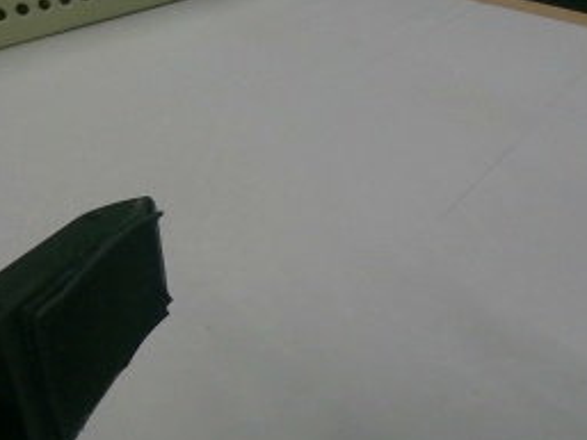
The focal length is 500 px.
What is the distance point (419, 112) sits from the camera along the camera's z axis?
27.9 cm

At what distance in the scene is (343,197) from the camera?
22.6 cm

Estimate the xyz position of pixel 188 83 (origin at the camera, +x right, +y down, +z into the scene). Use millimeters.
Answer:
(-65, -86, 320)

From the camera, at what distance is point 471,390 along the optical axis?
0.151 meters

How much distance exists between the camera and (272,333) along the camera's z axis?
0.567 ft

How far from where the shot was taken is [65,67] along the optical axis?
344 mm

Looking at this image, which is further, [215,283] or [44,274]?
[215,283]

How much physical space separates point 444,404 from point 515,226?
9.1cm

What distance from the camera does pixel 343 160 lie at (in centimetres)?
24.7

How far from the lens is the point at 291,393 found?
156mm

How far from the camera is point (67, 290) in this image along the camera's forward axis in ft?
0.220

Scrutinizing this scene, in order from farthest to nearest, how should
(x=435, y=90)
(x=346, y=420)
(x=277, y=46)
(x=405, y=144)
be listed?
1. (x=277, y=46)
2. (x=435, y=90)
3. (x=405, y=144)
4. (x=346, y=420)

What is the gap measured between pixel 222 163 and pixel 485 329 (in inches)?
5.82

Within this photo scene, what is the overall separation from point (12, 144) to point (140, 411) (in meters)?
0.181

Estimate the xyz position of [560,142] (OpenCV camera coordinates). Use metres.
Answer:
(0.144, -0.042, 0.249)

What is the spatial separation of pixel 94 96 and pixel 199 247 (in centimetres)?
15.6

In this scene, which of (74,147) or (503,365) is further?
(74,147)

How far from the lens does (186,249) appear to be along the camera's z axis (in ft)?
0.680

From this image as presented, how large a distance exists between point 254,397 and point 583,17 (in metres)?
0.476

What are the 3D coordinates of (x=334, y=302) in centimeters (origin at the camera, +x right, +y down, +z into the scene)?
(1.5, 3.0, 18.1)

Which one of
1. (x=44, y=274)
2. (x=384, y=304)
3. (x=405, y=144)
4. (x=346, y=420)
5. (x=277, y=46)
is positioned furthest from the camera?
(x=277, y=46)

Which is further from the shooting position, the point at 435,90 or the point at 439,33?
the point at 439,33

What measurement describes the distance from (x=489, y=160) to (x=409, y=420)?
146mm
